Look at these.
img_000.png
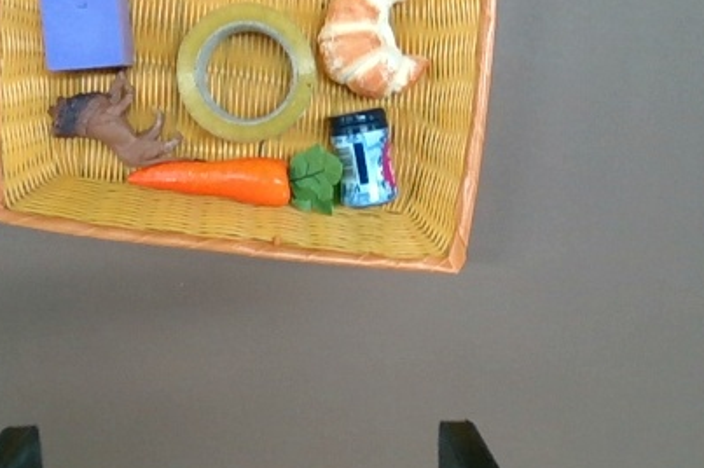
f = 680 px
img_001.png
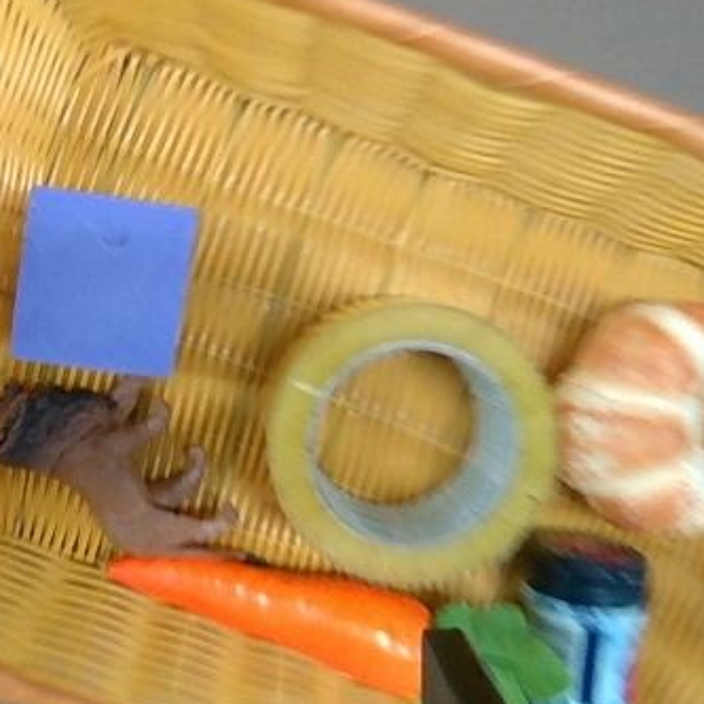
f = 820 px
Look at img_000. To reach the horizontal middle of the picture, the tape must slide right.
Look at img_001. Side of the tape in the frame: right.
